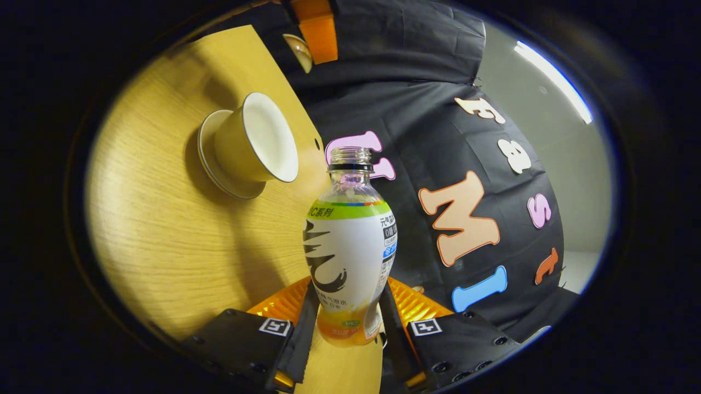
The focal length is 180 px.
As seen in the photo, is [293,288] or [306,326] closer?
[306,326]

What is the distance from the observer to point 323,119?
2.405ft

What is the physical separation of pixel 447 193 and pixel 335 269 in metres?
0.75

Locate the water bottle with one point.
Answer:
(350, 246)

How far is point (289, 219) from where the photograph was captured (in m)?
0.28

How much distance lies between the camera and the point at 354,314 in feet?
0.32

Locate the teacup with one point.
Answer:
(257, 143)

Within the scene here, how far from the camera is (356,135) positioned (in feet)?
2.37

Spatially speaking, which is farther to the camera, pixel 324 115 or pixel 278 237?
pixel 324 115

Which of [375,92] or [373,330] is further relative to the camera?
[375,92]

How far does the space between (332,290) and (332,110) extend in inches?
33.25

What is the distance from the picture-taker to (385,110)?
713 millimetres

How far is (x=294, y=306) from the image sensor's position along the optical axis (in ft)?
0.28

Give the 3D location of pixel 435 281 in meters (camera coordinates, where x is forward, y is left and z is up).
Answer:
(0.627, -0.363, -0.396)

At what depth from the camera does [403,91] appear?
701 millimetres

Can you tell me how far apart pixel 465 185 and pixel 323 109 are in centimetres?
77.8

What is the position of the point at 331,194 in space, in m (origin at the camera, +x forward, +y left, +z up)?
(0.096, 0.011, 0.004)

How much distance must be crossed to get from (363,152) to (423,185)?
0.68m

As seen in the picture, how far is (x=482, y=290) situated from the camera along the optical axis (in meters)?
0.53
